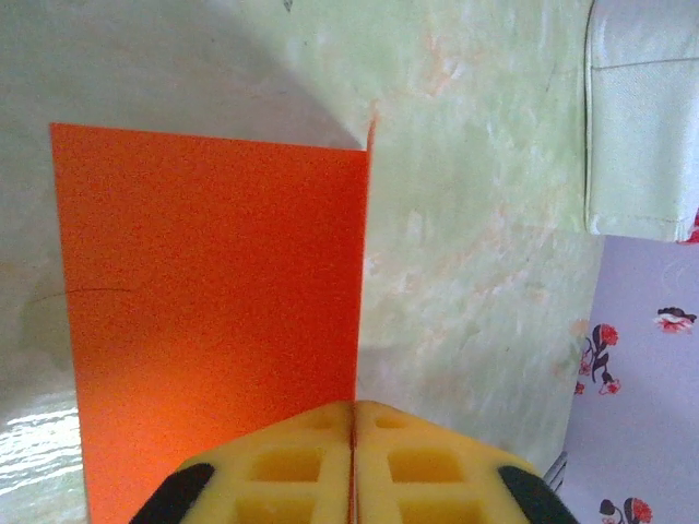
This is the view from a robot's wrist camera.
Measured from the fingertips, the bright orange-red paper sheet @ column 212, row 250 is 54 millimetres away.
